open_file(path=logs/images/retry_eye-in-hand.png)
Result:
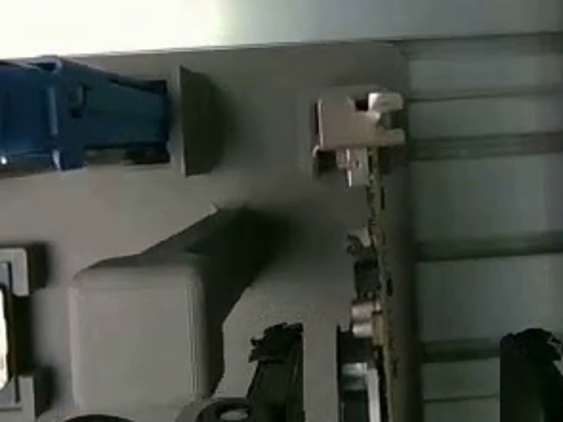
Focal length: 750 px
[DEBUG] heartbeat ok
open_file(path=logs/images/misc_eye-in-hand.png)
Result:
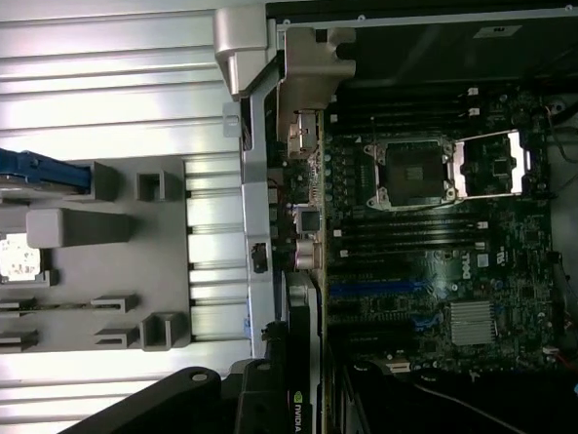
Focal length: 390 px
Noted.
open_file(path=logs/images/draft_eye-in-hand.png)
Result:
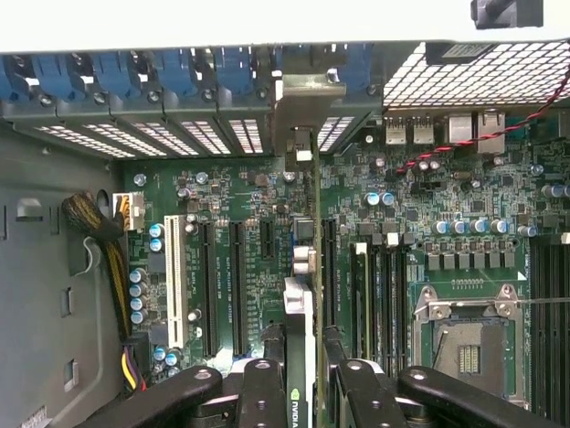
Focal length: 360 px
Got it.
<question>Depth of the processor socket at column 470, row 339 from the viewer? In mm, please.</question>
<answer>245 mm</answer>
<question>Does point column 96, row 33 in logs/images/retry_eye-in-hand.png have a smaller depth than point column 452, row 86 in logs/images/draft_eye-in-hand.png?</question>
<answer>No</answer>
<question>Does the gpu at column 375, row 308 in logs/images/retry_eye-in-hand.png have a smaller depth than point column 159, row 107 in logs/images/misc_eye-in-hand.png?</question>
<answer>Yes</answer>
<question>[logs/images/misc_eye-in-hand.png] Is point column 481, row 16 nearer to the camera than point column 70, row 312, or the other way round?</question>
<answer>Point column 481, row 16</answer>
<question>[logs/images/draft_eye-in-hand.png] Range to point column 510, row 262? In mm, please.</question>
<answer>242 mm</answer>
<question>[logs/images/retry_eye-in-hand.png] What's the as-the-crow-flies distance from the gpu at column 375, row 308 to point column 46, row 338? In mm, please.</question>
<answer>146 mm</answer>
